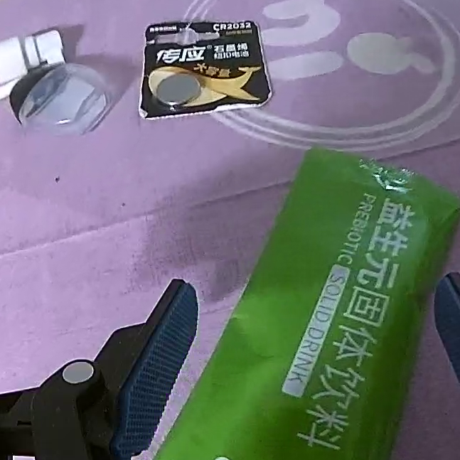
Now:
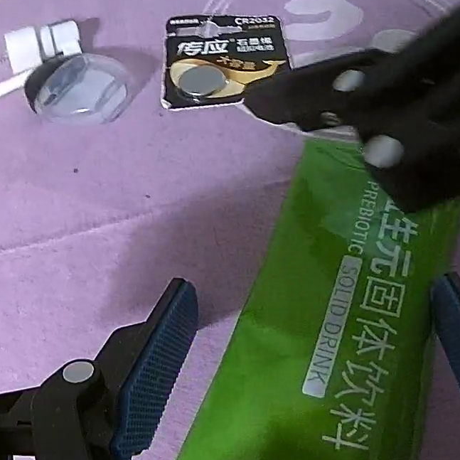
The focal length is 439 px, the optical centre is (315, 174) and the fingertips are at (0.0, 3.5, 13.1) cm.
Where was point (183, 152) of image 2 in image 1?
[159, 161]
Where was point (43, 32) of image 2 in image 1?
[27, 42]
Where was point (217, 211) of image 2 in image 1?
[191, 219]
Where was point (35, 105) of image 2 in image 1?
[20, 116]
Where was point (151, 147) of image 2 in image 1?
[129, 156]
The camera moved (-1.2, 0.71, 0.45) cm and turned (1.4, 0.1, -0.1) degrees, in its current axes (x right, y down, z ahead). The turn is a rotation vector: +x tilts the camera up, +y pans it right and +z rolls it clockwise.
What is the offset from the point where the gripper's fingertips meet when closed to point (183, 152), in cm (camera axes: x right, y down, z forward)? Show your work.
Same point in image 1: (159, 161)
Lens distortion: too large to triangulate
Depth ~ 16.4 cm
Right of the camera ~ -5.1 cm
Down from the camera ~ -0.8 cm
Offset = (right, down, depth) - fingertips = (-5.1, -0.8, 16.4) - (0.0, 3.5, 13.1) = (-5.1, -4.3, 3.3) cm
Would the fingertips close on that exact spot? no
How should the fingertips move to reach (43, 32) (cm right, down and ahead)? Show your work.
Same point in image 1: (27, 42)
Lens distortion: noticeable, but triangulation still works here
Corrected for the turn = (27, 42) rotated by (-1.4, -0.1, 0.1) degrees = (28, 53)
Disparity in y = 53 - 32 = 21 px
Pixels from centre = 53 - 174 = -121 px
Depth = (focal length * move down - pixels from centre * move ahead) / disparity = (439 * 0.71 - (-121) * 0.45) / 21 = (311.69 - (-54.45)) / 21 = 366.14 / 21 = 17.4 cm
Right of the camera ~ -13.1 cm
Down from the camera ~ -6.8 cm
Offset = (right, down, depth) - fingertips = (-13.1, -6.8, 17.4) - (0.0, 3.5, 13.1) = (-13.1, -10.3, 4.3) cm
Would the fingertips close on that exact spot? no
